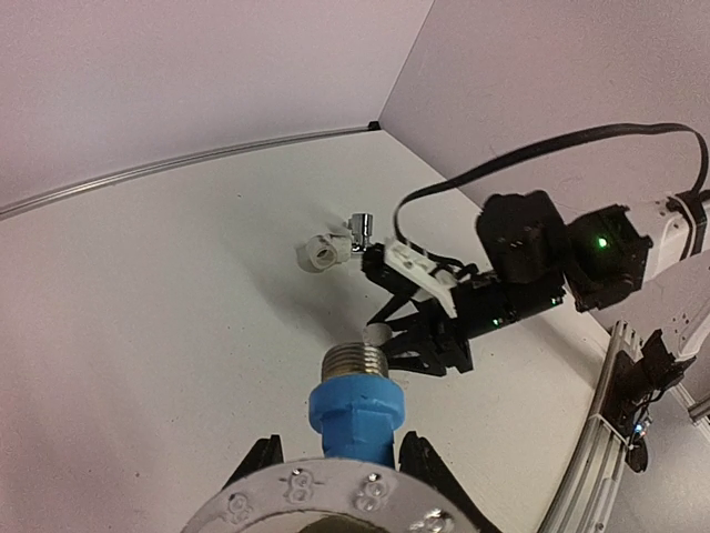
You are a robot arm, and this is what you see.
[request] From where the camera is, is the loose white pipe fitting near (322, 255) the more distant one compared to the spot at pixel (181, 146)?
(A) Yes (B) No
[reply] B
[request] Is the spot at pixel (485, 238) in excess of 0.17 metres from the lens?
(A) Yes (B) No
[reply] A
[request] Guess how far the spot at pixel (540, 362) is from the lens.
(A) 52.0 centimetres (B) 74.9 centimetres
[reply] A
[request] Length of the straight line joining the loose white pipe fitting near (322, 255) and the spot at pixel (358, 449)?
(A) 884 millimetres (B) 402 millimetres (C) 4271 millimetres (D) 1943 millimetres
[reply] B
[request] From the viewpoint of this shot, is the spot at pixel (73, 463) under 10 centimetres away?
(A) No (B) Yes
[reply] A
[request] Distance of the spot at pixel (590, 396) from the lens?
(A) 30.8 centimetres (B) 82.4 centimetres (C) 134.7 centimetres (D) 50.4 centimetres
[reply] D
